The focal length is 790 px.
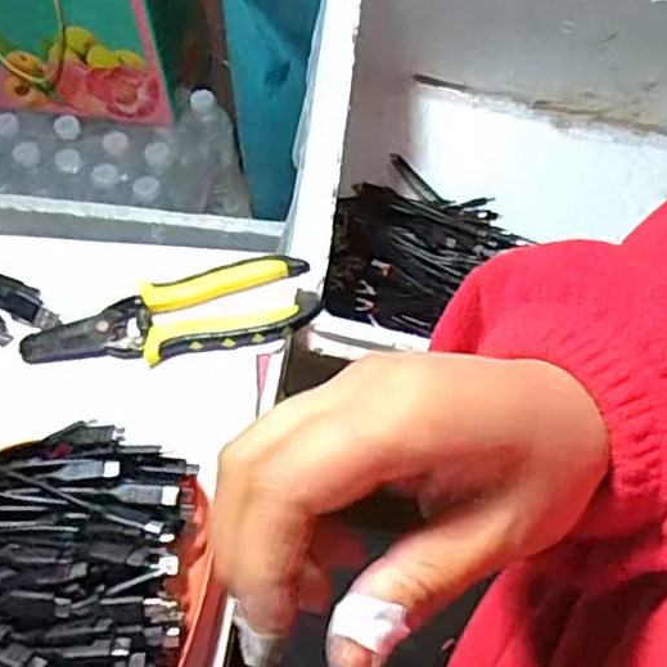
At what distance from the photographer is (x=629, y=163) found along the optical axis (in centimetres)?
81.2

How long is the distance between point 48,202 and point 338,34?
19.96 inches

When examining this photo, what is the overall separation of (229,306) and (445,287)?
17.5 centimetres

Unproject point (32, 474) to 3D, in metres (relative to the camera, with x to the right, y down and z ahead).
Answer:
(-0.136, 0.063, 0.370)

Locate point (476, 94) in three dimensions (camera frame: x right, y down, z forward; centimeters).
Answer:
(14.2, -23.8, 76.3)

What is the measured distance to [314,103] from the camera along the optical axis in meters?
0.574

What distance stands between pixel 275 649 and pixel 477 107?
2.192 ft

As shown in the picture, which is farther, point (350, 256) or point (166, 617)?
point (350, 256)

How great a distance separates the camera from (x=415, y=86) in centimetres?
76.2

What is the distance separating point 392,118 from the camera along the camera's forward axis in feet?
2.618

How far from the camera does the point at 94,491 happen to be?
366mm

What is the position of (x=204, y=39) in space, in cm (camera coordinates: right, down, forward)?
(-15.9, -36.5, 95.2)

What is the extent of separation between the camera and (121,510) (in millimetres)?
358

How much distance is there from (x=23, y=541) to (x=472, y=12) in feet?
1.746

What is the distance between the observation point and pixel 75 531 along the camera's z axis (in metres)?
0.354

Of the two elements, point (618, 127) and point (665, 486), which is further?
point (618, 127)

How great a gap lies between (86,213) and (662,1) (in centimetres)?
65.3

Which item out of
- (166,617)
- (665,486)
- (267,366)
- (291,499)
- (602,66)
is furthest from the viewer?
(602,66)

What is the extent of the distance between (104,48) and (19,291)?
20.45 inches

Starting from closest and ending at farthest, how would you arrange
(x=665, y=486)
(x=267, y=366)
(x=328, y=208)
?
(x=665, y=486)
(x=267, y=366)
(x=328, y=208)

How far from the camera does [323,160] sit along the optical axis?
1.781 feet

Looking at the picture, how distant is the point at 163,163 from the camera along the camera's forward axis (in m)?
0.975
